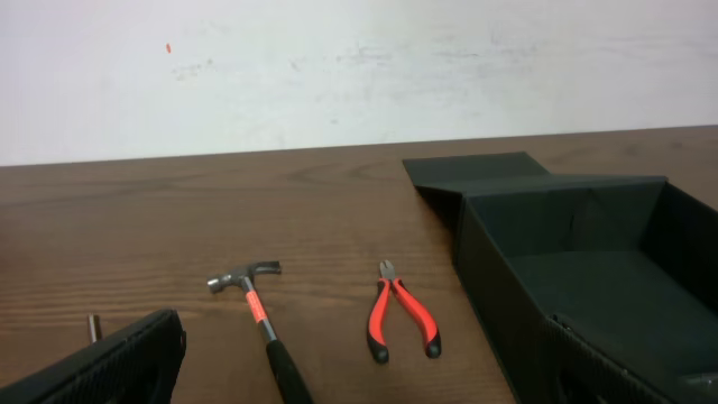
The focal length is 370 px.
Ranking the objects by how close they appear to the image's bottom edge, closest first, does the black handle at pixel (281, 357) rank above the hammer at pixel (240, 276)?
yes
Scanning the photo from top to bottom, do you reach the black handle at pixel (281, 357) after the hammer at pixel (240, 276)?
yes
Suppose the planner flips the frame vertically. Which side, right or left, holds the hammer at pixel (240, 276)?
left
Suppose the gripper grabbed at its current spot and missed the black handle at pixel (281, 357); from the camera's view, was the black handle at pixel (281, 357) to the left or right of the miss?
left
